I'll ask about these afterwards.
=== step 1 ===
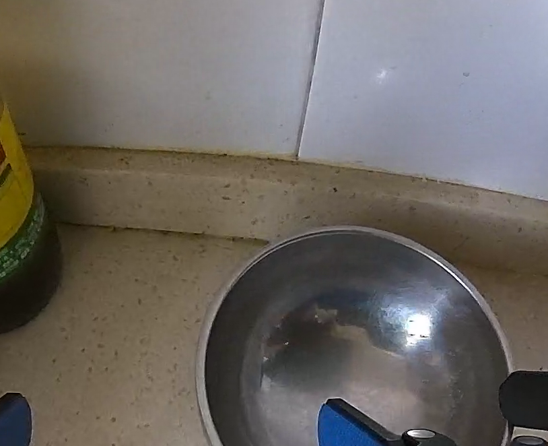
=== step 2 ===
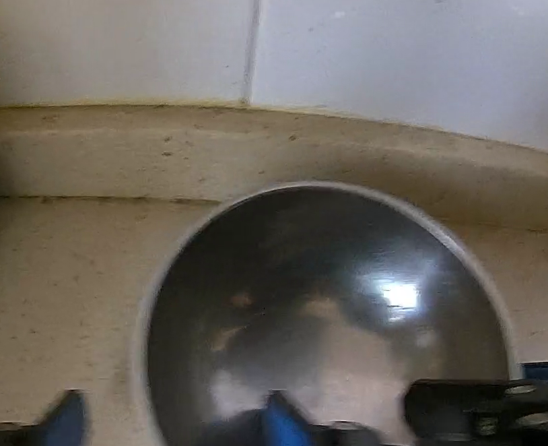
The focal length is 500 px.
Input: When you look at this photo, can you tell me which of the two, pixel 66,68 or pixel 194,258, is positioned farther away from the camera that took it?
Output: pixel 66,68
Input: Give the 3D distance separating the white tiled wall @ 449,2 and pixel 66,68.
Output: roughly 14.5 cm
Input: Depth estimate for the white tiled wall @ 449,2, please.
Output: roughly 16.3 cm
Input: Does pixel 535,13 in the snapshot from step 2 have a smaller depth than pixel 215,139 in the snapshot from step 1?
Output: yes
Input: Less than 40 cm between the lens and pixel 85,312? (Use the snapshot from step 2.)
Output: yes
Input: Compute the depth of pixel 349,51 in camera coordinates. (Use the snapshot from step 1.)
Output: roughly 18.9 cm
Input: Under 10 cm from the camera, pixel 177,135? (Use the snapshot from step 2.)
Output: no
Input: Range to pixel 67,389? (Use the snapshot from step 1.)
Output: roughly 19.7 cm
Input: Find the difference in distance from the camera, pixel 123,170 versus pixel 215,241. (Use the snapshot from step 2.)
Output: roughly 5.3 cm
